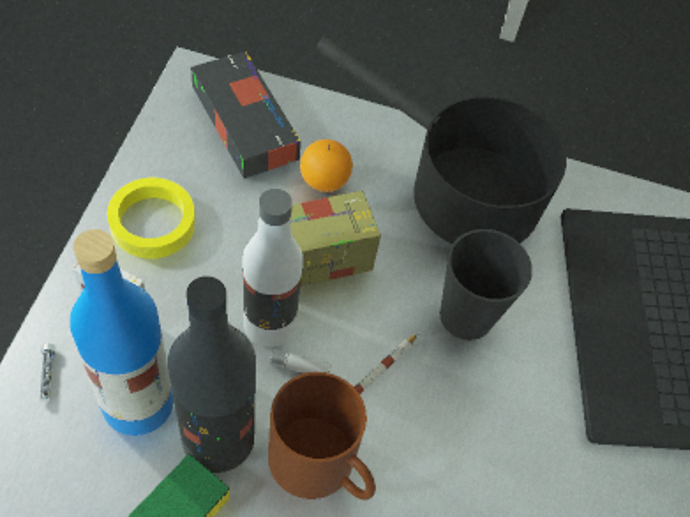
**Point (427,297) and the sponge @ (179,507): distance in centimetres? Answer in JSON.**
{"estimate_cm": 37.9}

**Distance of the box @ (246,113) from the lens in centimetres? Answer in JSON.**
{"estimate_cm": 108.5}

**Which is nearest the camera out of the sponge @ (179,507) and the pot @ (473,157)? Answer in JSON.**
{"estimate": "sponge"}

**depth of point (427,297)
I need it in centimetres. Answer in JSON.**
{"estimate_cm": 100.8}

